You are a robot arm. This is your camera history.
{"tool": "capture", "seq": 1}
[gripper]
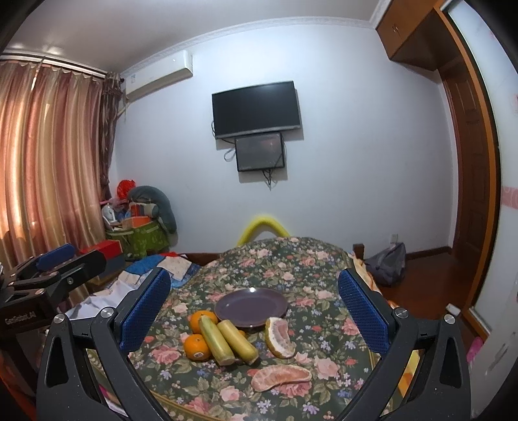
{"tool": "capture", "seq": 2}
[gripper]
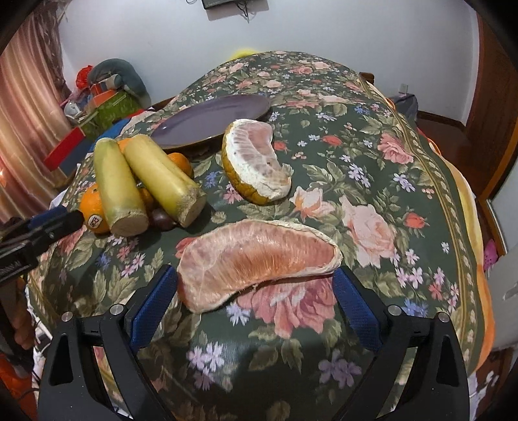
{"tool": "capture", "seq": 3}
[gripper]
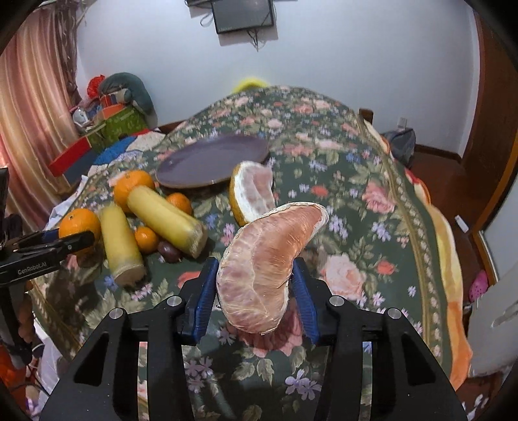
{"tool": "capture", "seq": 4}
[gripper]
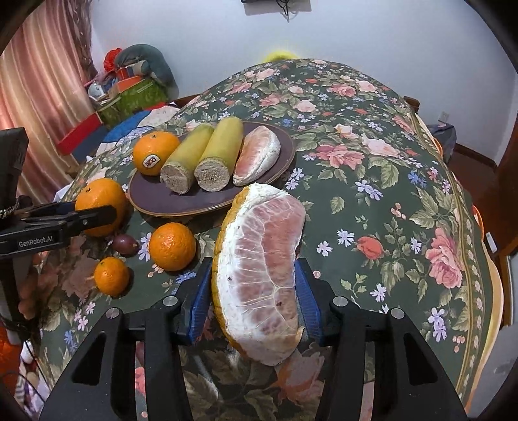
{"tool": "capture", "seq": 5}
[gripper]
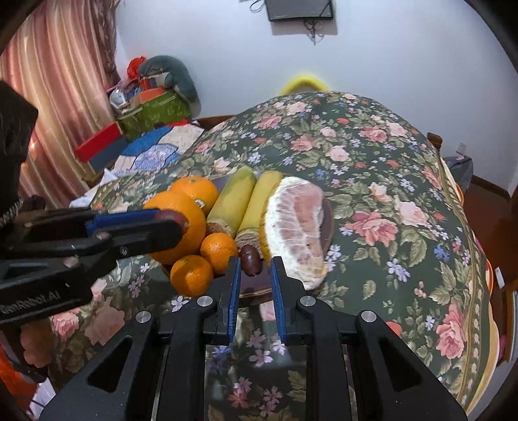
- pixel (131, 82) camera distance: 1.23 metres.
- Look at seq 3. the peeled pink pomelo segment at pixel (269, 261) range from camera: 0.10 metres.
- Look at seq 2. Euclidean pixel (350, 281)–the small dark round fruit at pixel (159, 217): 0.15 metres.
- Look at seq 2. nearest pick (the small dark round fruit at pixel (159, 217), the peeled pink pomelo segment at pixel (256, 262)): The peeled pink pomelo segment.
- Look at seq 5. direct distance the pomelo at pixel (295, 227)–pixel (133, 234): 0.12 metres.
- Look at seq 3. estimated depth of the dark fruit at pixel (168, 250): 0.19 metres.
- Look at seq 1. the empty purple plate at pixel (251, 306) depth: 0.51 metres.
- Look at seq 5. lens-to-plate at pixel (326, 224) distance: 0.19 metres.
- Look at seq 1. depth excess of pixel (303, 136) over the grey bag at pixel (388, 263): 0.27 metres.
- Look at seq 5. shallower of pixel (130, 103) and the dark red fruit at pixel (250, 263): The dark red fruit at pixel (250, 263).
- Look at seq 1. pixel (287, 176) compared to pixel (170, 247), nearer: Pixel (287, 176).
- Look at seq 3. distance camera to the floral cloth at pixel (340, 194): 0.25 metres.
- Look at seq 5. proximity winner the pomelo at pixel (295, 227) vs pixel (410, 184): The pomelo at pixel (295, 227).
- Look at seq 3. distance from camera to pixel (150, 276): 0.17 metres.
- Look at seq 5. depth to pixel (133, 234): 0.09 metres.
